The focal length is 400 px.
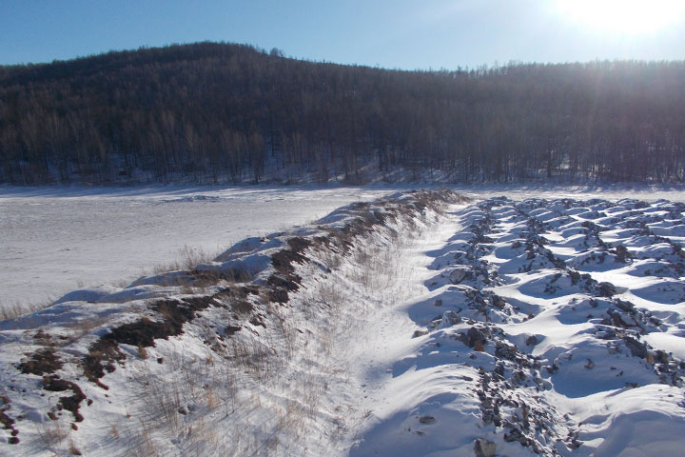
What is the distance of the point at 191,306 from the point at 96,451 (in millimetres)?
2644

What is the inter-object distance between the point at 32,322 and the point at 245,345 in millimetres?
3007

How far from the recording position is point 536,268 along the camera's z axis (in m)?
10.5

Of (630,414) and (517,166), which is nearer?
(630,414)

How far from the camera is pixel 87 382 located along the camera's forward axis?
4.05 m

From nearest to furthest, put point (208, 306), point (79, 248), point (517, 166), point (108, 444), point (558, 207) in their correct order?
point (108, 444) → point (208, 306) → point (79, 248) → point (558, 207) → point (517, 166)

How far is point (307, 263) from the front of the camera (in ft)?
30.0

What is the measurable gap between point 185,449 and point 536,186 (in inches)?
2582

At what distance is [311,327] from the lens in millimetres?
6941

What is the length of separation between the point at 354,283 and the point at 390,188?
168ft

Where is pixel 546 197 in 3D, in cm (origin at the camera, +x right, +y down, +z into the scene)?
(2354, -357, 4656)

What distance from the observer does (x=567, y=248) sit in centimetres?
1281

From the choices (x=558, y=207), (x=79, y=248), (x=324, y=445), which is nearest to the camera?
(x=324, y=445)

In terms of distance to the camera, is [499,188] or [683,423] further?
[499,188]

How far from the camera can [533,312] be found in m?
7.75

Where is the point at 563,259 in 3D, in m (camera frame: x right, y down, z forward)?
(6.27, 0.88, 11.44)

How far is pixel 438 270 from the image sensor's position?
10.9 metres

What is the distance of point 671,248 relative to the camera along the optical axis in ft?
35.9

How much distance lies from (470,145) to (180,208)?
56791mm

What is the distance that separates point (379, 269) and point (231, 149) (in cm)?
6637

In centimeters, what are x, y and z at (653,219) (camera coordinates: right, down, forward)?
(1299, -38, 1688)

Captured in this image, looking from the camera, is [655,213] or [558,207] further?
[558,207]

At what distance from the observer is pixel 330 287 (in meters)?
8.66
